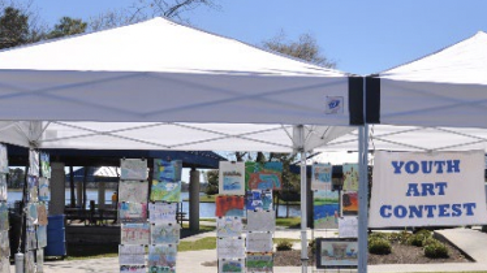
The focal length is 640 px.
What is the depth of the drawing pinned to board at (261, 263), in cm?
687.9
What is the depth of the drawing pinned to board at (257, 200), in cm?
664.1
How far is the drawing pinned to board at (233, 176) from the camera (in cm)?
655.5
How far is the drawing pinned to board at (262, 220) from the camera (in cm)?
666.4
